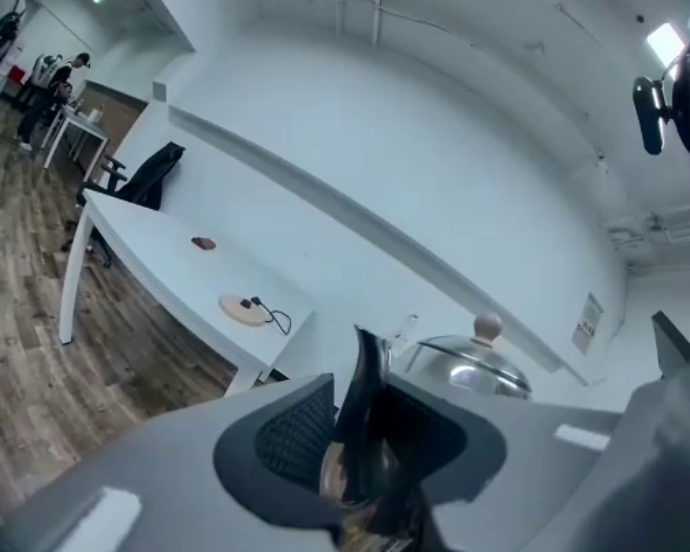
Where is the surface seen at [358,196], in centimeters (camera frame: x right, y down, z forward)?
(8.8, -54.9, 135.6)

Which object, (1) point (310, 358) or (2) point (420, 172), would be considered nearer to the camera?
(2) point (420, 172)

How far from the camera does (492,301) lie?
132.2 centimetres

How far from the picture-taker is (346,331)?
4.927 feet

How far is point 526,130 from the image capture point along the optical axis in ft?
4.221

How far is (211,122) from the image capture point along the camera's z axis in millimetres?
1430

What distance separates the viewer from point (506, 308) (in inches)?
50.96

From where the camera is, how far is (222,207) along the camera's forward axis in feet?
5.164

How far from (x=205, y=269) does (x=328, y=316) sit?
94.2 cm

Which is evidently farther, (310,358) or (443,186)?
(310,358)

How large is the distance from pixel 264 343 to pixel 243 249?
1240mm

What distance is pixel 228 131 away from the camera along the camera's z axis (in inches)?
56.16

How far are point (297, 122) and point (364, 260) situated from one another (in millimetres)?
1212

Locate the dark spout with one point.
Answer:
[365, 401]

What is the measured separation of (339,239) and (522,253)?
1460mm

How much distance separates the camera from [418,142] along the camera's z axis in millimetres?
1344

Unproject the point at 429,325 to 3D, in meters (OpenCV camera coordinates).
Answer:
(0.640, 0.382, 1.459)
